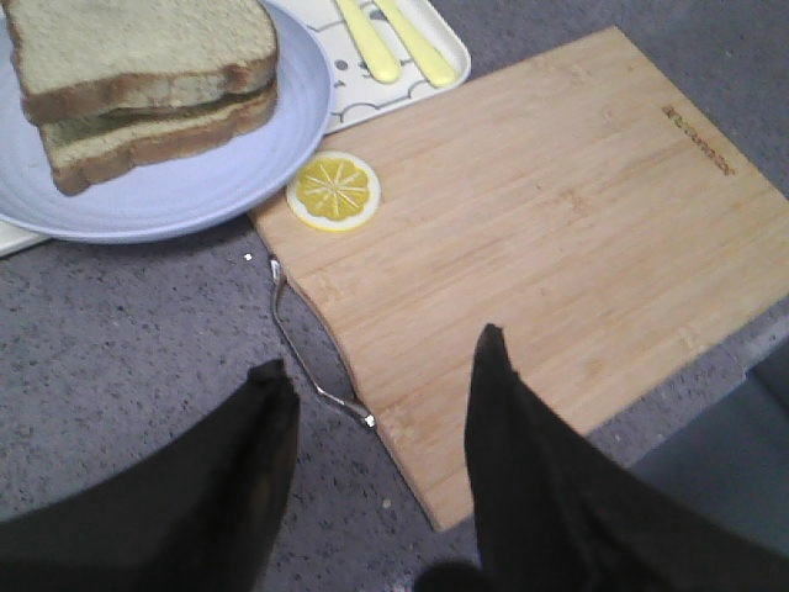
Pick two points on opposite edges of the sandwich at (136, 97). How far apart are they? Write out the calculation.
Physical size ≈ 13.4 cm
Edge pixels: (21, 97), (275, 97)
Size in pixels = 275 - 21 = 254 px
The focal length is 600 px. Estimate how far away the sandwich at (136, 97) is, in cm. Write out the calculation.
Depth = focal length × physical size / size in pixels = 600 × 13.4 / 254 = 31.7 cm
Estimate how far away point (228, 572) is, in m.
0.081
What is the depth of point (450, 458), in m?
0.304
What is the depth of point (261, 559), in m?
0.099
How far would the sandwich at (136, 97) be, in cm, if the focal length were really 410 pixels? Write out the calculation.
Depth = focal length × physical size / size in pixels = 410 × 13.4 / 254 = 21.6 cm
